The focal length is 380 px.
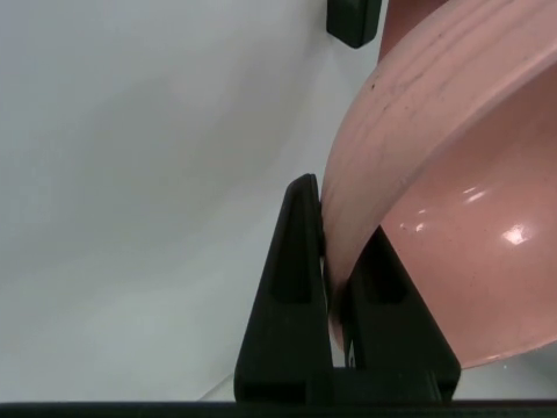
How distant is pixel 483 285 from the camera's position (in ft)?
0.494

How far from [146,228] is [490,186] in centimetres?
15.1

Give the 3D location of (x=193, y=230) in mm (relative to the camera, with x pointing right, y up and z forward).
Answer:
(-46, -12, 207)

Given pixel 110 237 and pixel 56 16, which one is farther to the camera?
pixel 110 237

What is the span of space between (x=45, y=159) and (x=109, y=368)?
0.579 feet

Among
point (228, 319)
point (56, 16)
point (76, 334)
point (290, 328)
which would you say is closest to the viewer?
point (290, 328)

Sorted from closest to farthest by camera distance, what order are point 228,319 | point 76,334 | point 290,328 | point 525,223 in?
point 290,328, point 525,223, point 76,334, point 228,319

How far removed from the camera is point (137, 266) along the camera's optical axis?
0.195m

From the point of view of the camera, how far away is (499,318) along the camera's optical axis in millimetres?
149

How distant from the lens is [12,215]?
127 mm

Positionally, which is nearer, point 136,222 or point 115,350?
point 136,222

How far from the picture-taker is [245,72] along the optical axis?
15.5 centimetres

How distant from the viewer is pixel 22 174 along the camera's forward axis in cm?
12.1

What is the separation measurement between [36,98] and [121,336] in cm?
16.4

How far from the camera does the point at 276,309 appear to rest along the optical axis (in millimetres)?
74

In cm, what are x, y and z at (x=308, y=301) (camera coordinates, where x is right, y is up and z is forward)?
(0.6, -1.9, 7.7)

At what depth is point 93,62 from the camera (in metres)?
0.112

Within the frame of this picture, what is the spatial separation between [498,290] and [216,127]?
0.137 meters

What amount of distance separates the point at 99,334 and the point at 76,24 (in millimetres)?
167

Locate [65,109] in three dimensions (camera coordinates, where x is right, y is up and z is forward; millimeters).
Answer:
(-63, 30, 116)

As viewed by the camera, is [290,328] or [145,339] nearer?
[290,328]

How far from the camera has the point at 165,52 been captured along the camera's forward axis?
125 mm

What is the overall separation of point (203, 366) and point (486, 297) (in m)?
0.306
